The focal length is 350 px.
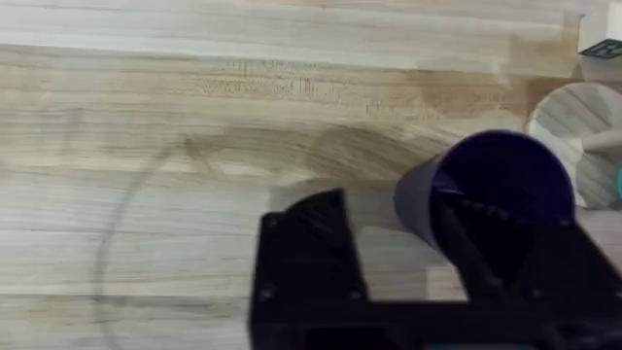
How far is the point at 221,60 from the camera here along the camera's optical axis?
27.5 centimetres

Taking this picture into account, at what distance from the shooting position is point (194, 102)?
0.27m

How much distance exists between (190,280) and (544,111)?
1.005 ft

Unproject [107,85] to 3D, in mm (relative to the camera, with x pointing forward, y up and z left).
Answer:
(267, 71, 152)

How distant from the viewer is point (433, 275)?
27.5cm

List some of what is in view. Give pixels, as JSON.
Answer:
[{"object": "cup", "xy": [487, 194]}]

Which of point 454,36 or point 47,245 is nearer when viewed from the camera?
point 47,245

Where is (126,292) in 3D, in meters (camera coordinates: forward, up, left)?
(0.257, -0.083, 0.132)

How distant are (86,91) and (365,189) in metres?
0.22

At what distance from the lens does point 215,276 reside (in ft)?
0.86

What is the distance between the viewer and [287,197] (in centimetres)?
27.1

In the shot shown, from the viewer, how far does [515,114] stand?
0.29 m

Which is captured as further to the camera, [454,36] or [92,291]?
[454,36]

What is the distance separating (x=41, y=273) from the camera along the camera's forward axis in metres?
0.25

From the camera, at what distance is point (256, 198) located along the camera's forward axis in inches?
10.59

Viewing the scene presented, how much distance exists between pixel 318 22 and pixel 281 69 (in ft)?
0.16

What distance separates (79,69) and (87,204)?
10.2cm
